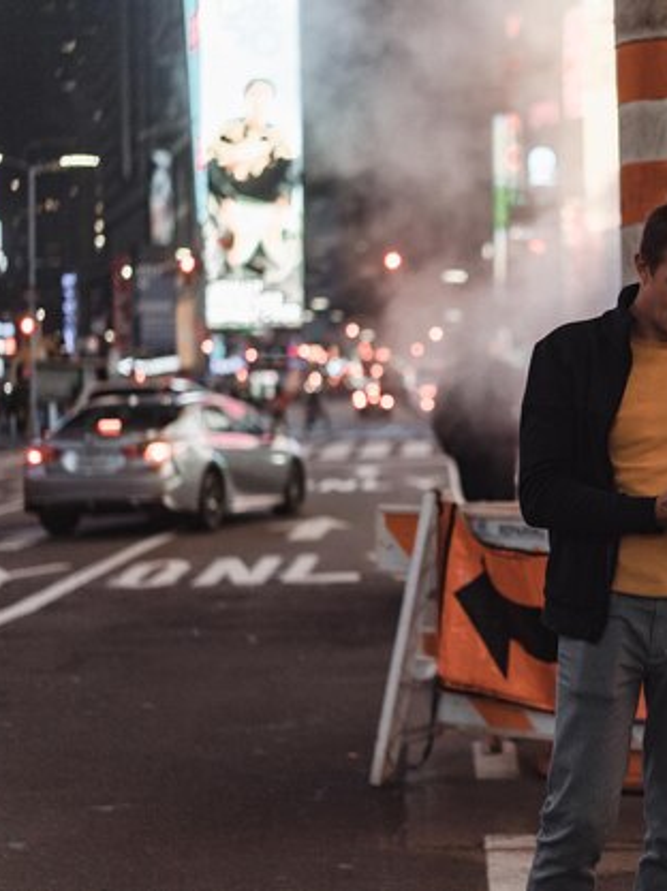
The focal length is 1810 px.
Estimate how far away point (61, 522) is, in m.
16.219
